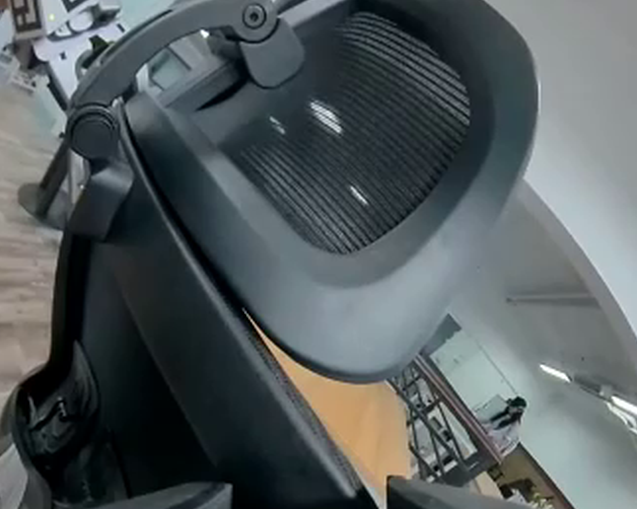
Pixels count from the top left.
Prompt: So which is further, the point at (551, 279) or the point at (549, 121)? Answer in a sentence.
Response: The point at (551, 279) is the farther one.

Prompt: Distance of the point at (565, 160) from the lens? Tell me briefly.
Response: About 5.6 ft from the camera.

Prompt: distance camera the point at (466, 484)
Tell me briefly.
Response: Approximately 4.5 ft.

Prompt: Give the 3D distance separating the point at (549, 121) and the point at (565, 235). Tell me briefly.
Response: Close to 2.6 ft.

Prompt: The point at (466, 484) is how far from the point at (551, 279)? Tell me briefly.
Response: About 14.5 ft.

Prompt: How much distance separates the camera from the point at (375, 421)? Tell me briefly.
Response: Looks like 3.3 ft.

